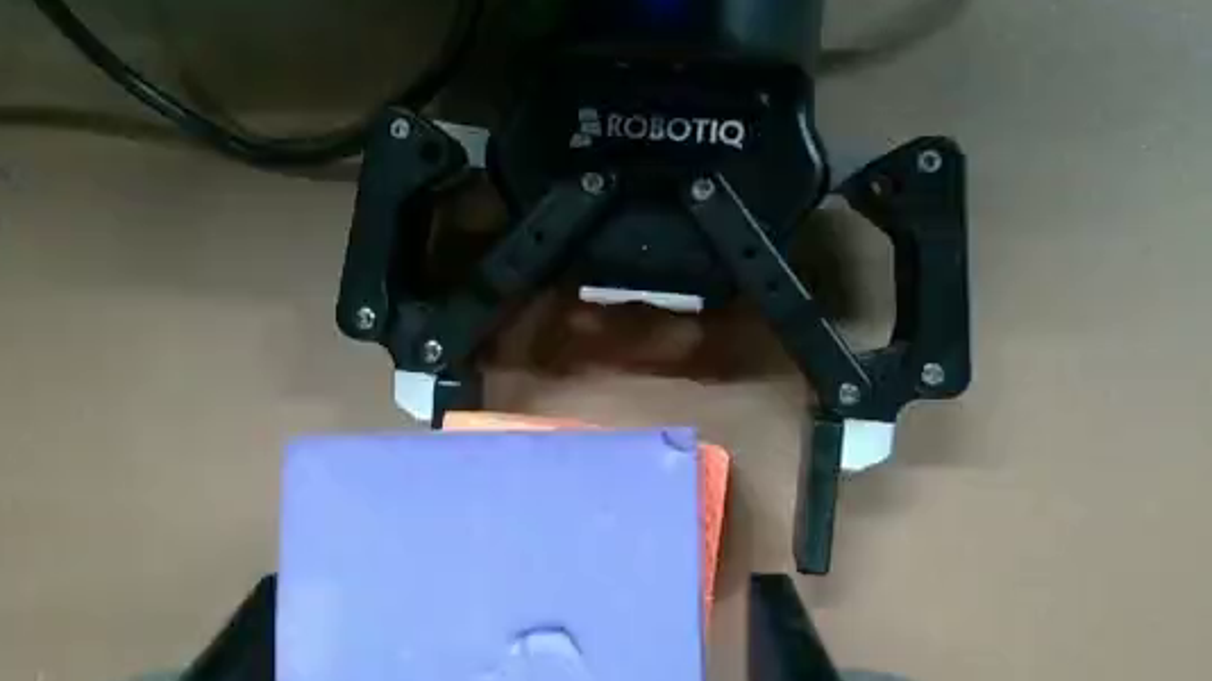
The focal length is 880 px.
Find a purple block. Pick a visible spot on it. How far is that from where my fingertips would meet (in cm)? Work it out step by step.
Where the fingertips would meet: pixel (533, 593), depth ≈ 15.6 cm
Purple block: pixel (491, 623), depth ≈ 12.9 cm
Ahead = object depth − fingertip depth = 12.9 − 15.6 = -2.7 cm
Right of the fingertips ≈ -0.5 cm
Down from the fingertips ≈ -0.5 cm
Total distance = √(ahead² + right² + down²) = √((-2.7)² + (-0.5)² + (-0.5)²) = 2.8 cm
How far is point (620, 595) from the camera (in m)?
0.128
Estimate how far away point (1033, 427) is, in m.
0.229
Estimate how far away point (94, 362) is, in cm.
26.7
